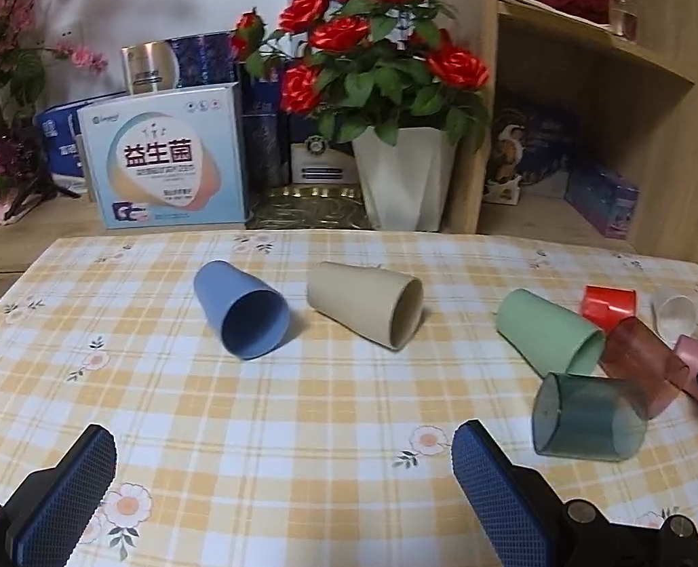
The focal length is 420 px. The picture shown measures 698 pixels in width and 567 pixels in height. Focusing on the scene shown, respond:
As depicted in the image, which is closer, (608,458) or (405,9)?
(608,458)

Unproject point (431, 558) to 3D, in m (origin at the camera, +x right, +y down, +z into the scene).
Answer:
(0.062, 0.180, 0.231)

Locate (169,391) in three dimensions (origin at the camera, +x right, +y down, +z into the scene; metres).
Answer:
(-0.158, 0.096, 0.338)

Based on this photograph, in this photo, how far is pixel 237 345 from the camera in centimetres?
38.2

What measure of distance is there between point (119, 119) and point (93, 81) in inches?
14.42

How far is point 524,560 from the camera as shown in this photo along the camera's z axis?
68 mm

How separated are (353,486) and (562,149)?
85.2cm

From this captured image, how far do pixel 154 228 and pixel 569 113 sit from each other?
0.890 meters

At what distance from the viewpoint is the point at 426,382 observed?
0.370 metres

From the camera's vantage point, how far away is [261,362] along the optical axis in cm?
37.8

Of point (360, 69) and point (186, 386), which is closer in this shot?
point (186, 386)

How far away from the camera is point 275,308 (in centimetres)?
39.7

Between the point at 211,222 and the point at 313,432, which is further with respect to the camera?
the point at 211,222

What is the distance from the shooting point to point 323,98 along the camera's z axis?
1.606 ft

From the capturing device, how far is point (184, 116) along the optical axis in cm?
57.7

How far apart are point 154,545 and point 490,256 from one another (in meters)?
0.531

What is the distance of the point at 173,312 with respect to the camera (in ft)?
1.426

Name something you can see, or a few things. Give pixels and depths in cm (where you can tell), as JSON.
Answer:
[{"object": "checked tablecloth", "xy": [258, 439], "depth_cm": 30.7}, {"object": "beige cup", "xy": [370, 300], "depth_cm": 37.8}, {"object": "blue cup", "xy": [244, 310]}]
